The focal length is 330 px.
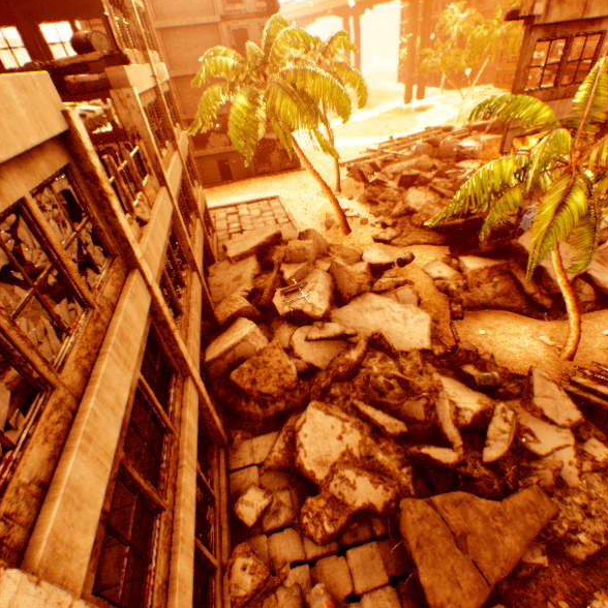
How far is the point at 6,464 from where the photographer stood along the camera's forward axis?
2.79m

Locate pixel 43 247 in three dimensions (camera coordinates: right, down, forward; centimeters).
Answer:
(-299, -66, 389)

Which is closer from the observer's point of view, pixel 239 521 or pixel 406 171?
pixel 239 521

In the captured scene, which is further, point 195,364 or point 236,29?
point 236,29

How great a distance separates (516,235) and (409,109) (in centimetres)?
5990

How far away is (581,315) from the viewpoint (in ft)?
42.4

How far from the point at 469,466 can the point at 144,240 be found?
31.3 ft

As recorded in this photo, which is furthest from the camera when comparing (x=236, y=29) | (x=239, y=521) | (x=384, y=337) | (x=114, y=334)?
(x=236, y=29)

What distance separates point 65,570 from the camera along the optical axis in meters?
2.88

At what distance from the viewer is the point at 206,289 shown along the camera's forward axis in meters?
12.6

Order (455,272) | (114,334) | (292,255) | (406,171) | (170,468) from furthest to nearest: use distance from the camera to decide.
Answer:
(406,171)
(455,272)
(292,255)
(170,468)
(114,334)

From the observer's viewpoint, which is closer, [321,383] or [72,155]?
[72,155]

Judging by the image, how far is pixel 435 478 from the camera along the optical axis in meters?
8.42

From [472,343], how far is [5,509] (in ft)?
44.2

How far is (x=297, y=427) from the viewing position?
9.14 meters

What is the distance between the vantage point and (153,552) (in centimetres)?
483

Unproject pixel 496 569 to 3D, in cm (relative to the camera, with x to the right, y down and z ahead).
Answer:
(395, 540, 680)

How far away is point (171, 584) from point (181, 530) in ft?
2.19

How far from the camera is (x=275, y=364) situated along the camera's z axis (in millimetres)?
10396

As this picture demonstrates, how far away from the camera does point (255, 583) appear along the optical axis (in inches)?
292

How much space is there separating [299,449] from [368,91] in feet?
279

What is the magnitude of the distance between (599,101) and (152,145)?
38.4 ft

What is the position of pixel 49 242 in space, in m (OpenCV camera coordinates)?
(-2.97, -0.73, 3.94)
